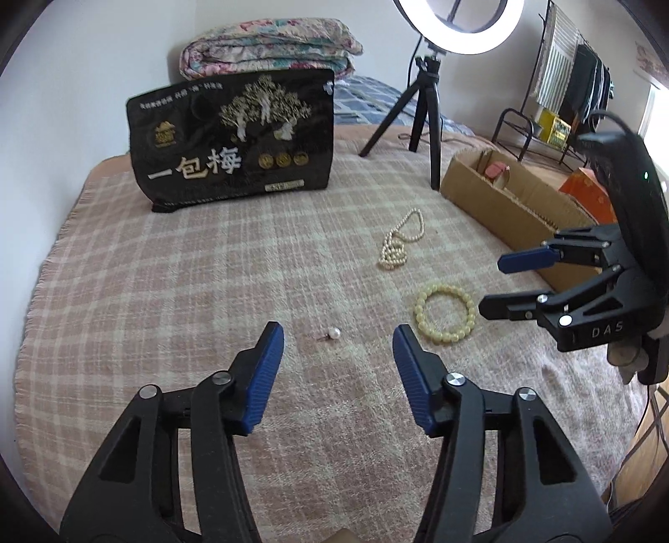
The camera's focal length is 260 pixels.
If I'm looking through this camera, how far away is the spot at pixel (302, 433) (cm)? 13.9
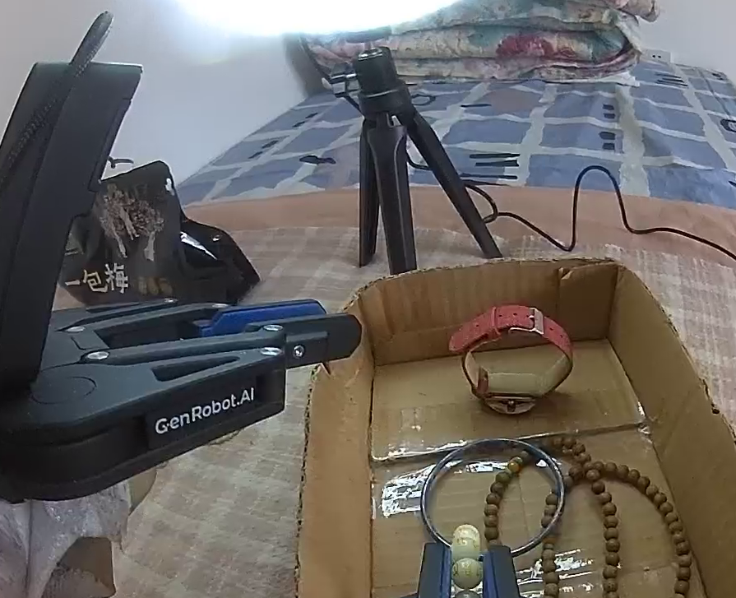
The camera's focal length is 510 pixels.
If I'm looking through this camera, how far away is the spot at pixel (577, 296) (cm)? 29.2
